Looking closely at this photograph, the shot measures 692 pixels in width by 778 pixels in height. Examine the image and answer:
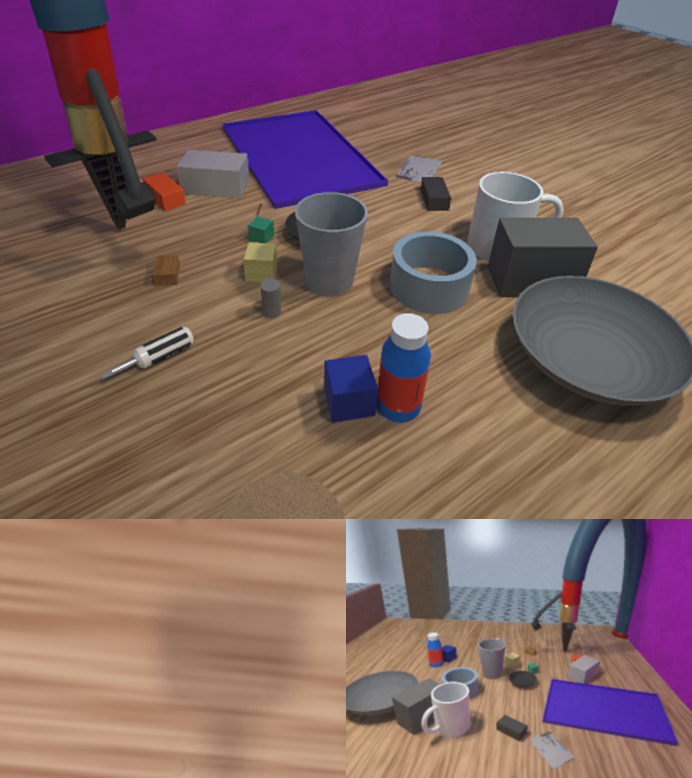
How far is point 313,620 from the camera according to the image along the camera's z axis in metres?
0.091

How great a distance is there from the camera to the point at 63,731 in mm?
108

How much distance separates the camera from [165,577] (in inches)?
3.51

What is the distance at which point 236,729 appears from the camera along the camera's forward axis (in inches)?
4.14

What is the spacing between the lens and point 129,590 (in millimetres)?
91

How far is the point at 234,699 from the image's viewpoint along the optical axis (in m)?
0.101

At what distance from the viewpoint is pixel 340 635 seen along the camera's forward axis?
0.092 metres

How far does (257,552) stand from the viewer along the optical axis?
0.282ft

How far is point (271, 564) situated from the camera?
8.7 cm
